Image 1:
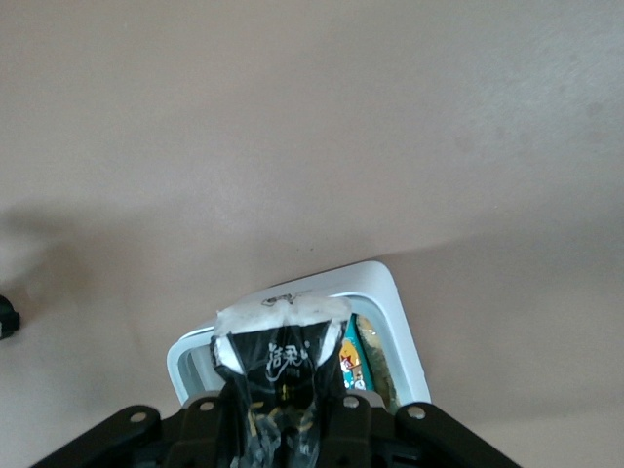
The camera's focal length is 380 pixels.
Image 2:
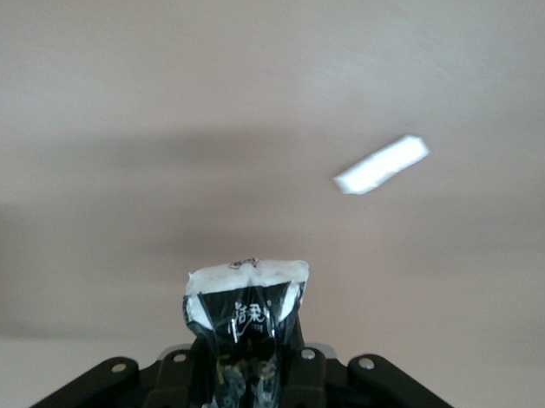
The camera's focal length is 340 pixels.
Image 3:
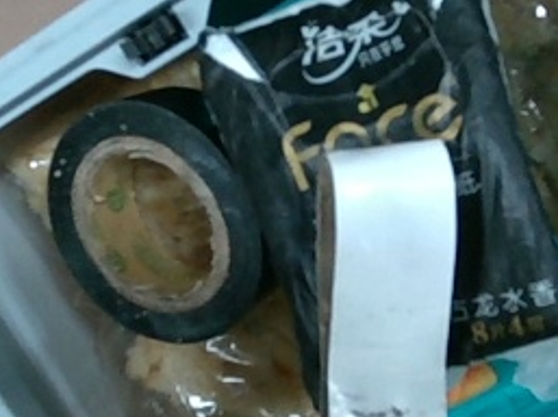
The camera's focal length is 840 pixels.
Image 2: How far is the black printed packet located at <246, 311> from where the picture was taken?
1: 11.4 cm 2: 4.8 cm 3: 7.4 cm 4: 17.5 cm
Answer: 1: 11.4 cm
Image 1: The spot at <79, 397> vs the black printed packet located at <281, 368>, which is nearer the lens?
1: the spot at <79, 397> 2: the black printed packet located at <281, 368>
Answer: 2: the black printed packet located at <281, 368>
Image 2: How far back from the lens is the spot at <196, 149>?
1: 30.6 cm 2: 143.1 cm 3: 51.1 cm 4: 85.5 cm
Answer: 1: 30.6 cm
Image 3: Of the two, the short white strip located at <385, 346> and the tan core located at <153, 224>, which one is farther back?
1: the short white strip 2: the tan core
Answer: 2: the tan core
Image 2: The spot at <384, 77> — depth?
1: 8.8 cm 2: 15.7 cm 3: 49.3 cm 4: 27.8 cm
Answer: 4: 27.8 cm
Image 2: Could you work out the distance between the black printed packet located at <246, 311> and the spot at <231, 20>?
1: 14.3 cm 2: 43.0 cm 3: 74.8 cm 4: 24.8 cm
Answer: 4: 24.8 cm
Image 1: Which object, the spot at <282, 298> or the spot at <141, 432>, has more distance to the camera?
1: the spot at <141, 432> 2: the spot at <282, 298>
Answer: 2: the spot at <282, 298>
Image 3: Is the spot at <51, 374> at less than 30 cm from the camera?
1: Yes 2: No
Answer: 1: Yes
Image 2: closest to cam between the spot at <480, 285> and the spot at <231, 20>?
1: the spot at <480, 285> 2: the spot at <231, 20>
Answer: 2: the spot at <231, 20>
